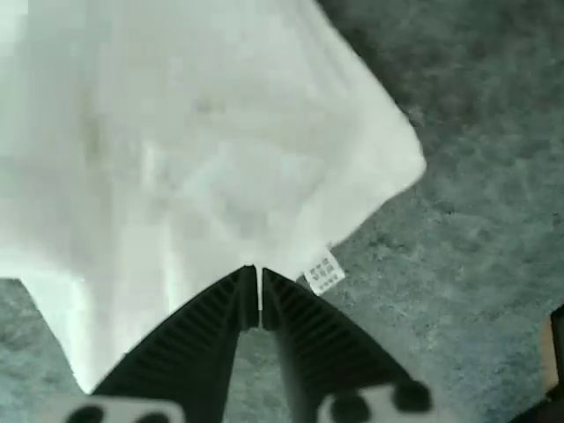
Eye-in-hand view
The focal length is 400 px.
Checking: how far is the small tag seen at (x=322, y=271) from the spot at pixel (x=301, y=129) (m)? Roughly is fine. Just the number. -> 0.07
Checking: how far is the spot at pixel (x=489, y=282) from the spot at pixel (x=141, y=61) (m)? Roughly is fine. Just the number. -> 0.17
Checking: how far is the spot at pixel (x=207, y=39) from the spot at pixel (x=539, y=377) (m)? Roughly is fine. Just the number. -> 0.24
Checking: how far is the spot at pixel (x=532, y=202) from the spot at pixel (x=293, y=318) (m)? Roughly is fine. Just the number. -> 0.12
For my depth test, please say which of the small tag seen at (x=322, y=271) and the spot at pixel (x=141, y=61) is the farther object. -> small tag seen at (x=322, y=271)
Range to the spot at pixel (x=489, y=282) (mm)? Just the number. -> 184
